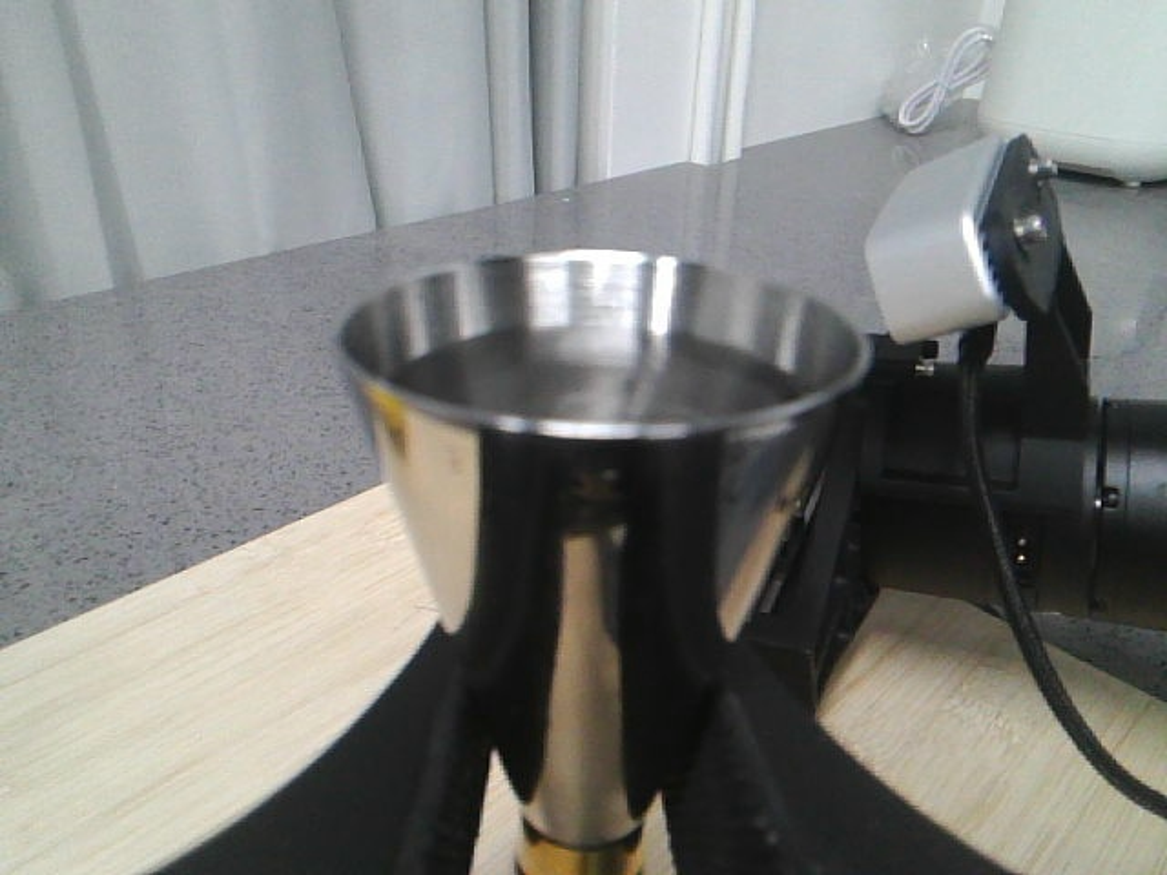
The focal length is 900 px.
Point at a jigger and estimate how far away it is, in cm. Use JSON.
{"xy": [646, 363], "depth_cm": 10.1}
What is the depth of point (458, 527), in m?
0.07
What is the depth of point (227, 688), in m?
0.25
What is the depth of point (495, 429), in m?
0.06
